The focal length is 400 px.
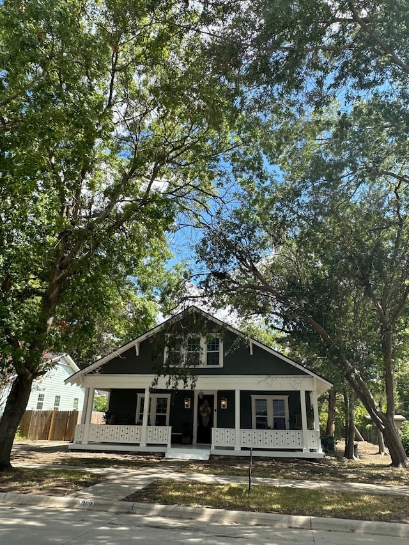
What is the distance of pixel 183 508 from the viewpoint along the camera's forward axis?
7340mm

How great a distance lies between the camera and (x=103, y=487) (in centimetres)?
905

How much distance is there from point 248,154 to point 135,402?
1286cm

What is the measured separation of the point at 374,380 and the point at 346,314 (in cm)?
791

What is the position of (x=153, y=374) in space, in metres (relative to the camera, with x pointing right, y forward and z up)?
(-2.22, 17.34, -4.47)

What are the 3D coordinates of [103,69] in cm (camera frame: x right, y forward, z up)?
(-271, 1070, 548)

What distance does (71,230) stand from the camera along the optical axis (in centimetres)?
1141

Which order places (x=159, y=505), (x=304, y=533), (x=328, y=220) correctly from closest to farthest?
(x=304, y=533) → (x=159, y=505) → (x=328, y=220)

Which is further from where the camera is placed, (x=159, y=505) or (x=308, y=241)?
(x=308, y=241)

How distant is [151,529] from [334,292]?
9.87 m

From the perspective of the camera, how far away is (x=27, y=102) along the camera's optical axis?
396 inches

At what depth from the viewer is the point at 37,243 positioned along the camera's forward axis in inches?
420

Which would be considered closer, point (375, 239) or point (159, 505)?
point (159, 505)

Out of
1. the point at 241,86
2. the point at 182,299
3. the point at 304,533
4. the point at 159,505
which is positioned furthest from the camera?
the point at 182,299

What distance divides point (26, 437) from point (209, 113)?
2060cm

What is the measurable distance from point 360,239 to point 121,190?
7960mm

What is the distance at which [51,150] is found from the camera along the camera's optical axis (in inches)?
428

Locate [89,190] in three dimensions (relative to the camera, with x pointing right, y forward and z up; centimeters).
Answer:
(-372, 1287, 267)

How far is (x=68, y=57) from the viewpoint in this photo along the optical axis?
9.52m

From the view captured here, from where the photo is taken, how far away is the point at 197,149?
1251cm

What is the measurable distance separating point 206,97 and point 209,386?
1171 centimetres

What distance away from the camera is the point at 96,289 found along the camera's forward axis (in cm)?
1182

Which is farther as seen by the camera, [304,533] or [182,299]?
[182,299]
